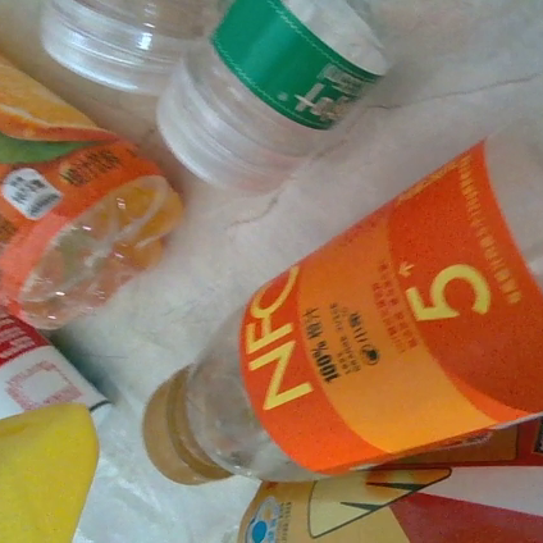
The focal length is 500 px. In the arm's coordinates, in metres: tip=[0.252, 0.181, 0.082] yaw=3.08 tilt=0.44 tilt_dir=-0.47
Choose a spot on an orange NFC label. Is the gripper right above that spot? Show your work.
Orange NFC label: at (421, 325)
Where the gripper would land: (356, 392)
Offset right in the picture ~ 0.013 m
Offset up in the picture ~ 0.019 m
Picture right, in the arm's axes = (cos(yaw), sin(yaw)) = (cos(3.08), sin(3.08)) = (-0.998, 0.062)
Picture up, in the arm's axes = (-sin(yaw), cos(yaw)) = (-0.062, -0.998)
Move = offset right * picture right + offset up * picture up = 0.013 * (-0.998, 0.062) + 0.019 * (-0.062, -0.998) = (-0.014, -0.018) m
Target = tip + move = (0.252, 0.181) + (-0.014, -0.018) = (0.238, 0.163) m
Length of the move = sqrt((-0.014)**2 + (-0.018)**2) = 0.023 m
Lined up (within 0.02 m)? 0.023 >= 0.02, so no
